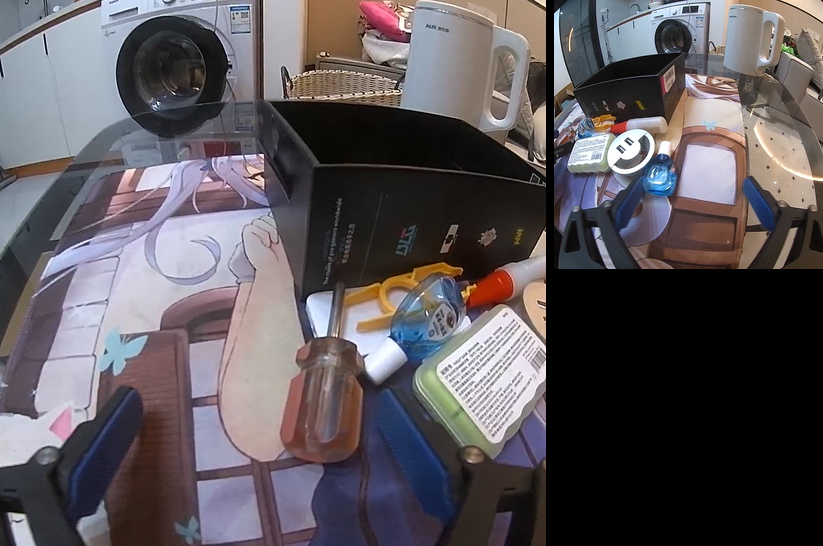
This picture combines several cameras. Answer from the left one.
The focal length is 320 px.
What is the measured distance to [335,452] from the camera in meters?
0.095

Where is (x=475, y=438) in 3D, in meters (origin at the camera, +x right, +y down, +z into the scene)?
(0.083, 0.064, 0.096)

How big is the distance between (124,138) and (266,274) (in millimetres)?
365

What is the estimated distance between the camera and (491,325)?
13.4cm

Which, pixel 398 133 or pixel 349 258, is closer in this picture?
pixel 349 258

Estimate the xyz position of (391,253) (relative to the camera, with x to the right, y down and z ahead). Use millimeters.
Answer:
(60, -10, 155)

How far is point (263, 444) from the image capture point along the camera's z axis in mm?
112

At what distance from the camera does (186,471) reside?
0.333ft

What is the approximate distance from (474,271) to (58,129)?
1833 millimetres

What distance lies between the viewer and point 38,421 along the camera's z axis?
107 millimetres

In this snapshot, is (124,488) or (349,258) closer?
(124,488)

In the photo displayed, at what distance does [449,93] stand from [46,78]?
1701 millimetres

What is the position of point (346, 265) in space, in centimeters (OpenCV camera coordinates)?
(3.7, -0.4, 15.6)

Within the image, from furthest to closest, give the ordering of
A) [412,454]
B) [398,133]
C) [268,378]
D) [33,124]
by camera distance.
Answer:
[33,124]
[398,133]
[268,378]
[412,454]

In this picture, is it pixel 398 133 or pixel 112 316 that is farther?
pixel 398 133

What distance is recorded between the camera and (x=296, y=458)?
108 millimetres

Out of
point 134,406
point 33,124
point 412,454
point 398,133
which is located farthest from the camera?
point 33,124

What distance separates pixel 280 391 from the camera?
0.130 metres

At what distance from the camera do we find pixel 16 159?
4.624ft

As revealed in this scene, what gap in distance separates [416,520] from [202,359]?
119 mm

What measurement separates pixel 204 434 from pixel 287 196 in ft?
0.402

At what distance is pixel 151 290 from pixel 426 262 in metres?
0.157

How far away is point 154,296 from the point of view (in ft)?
0.556
